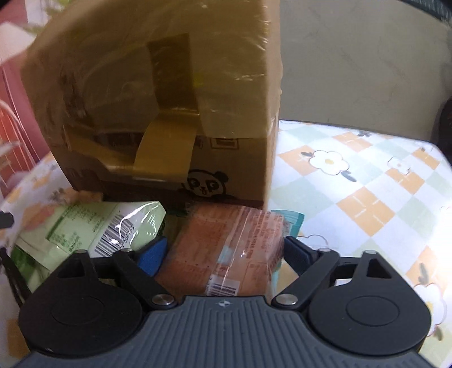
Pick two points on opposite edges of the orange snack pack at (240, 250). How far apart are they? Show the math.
Physical size: about 7.5 cm
Edge pixels: (169, 250), (282, 250)
Size in the image = 282 - 169 = 113 px
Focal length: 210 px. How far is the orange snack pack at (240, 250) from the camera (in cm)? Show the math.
Distance = focal length * physical size / size in the image = 210 * 7.5 / 113 = 13.9 cm
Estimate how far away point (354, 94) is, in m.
1.075
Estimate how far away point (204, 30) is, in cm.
9.1
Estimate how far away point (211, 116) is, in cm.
12.8
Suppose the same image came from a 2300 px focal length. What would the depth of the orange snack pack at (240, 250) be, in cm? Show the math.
Distance = focal length * physical size / size in the image = 2300 * 7.5 / 113 = 152.7 cm
